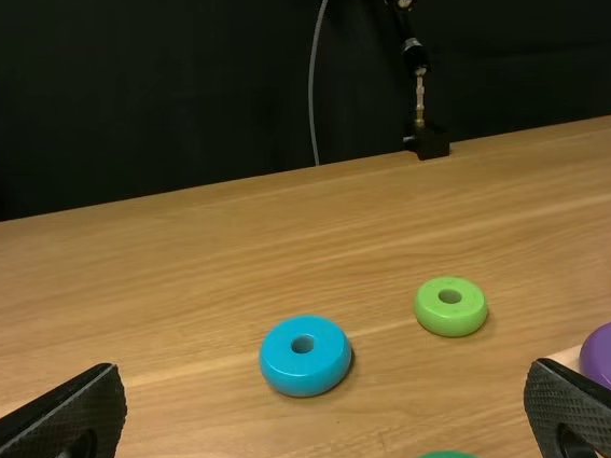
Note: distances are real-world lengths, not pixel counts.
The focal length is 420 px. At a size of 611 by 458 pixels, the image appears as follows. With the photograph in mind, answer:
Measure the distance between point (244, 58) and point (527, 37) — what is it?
46.3cm

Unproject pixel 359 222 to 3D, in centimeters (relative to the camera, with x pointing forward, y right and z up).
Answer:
(45.8, 5.9, 0.7)

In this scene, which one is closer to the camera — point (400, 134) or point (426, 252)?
point (426, 252)

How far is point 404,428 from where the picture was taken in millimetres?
242

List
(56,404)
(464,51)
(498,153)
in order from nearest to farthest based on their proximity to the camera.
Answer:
(56,404)
(498,153)
(464,51)

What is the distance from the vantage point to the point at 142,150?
664mm

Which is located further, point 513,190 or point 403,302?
point 513,190

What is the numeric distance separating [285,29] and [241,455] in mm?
561

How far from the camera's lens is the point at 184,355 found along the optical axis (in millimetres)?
318

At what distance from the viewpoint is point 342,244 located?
42.5cm

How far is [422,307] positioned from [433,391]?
2.47 inches

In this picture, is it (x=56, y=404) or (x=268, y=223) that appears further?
(x=268, y=223)

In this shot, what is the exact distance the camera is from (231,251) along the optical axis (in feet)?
1.442

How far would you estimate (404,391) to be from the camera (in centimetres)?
26.3

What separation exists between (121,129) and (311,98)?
0.294 metres

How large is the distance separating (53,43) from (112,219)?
0.850 ft

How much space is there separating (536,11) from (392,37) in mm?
246

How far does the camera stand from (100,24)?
1.888 feet

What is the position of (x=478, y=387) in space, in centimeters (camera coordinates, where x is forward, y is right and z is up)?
(25.8, 10.9, -9.9)

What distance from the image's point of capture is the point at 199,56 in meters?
0.614

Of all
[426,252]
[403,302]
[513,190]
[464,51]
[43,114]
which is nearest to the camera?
[403,302]

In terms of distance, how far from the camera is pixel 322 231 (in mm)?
454

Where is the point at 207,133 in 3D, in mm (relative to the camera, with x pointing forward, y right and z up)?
(666, -153, 150)
